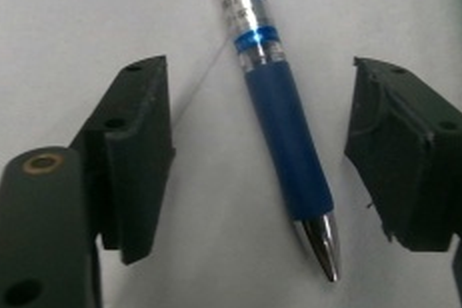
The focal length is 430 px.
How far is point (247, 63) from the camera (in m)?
0.11
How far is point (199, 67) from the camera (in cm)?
11.7
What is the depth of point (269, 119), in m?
0.11
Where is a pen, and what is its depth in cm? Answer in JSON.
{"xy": [281, 125], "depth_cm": 10.5}
